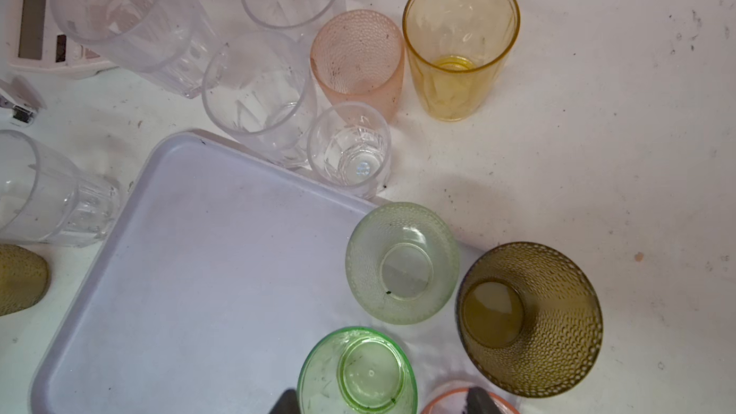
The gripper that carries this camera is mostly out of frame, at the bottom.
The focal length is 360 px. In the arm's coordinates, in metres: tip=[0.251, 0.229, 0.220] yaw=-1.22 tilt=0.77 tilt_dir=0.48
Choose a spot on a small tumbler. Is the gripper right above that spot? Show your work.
Small tumbler: pixel (20, 180)
Going straight down, the gripper lands at: (400, 359)
Offset right in the image ≈ -0.333 m
Offset up in the image ≈ 0.137 m
Image right, in the arm's axes = (cos(yaw), sin(yaw)) = (cos(-1.22), sin(-1.22)) = (0.344, -0.939)
Image up, in the arm's axes = (-sin(yaw), cos(yaw)) = (0.939, 0.344)
Move = offset right · image right + offset up · image up = -0.333 · (0.344, -0.939) + 0.137 · (0.939, 0.344) = (0.014, 0.360) m
New position = tip + move = (0.251, 0.229) + (0.014, 0.360) = (0.265, 0.589) m
Length of the move = √(0.014² + 0.360²) = 0.360 m
Lined up (within 0.02 m)? 0.360 ≥ 0.02, so no
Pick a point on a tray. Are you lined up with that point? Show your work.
Tray: pixel (214, 290)
Going straight down, the gripper lands at: (400, 359)
Offset right in the image ≈ -0.168 m
Offset up in the image ≈ 0.048 m
Image right, in the arm's axes = (cos(yaw), sin(yaw)) = (cos(-1.22), sin(-1.22)) = (0.344, -0.939)
Image up, in the arm's axes = (-sin(yaw), cos(yaw)) = (0.939, 0.344)
Move = offset right · image right + offset up · image up = -0.168 · (0.344, -0.939) + 0.048 · (0.939, 0.344) = (-0.013, 0.174) m
New position = tip + move = (0.251, 0.229) + (-0.013, 0.174) = (0.238, 0.403) m
Length of the move = √((-0.013)² + 0.174²) = 0.174 m
Lined up (within 0.02 m)? 0.174 ≥ 0.02, so no
